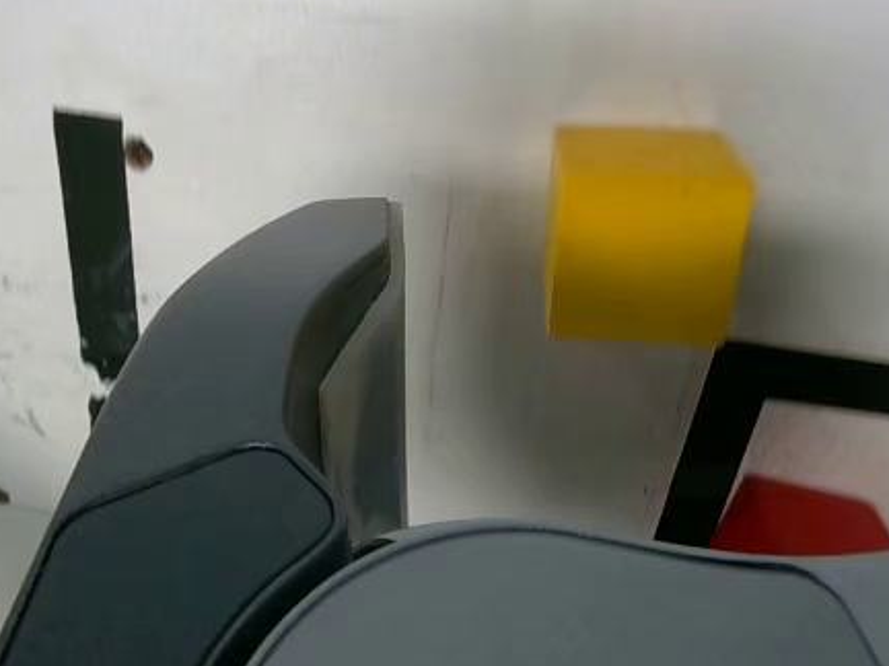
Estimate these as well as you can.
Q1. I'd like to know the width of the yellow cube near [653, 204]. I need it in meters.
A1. approx. 0.041 meters

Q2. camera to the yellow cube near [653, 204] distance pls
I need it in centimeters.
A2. approx. 17.2 centimeters

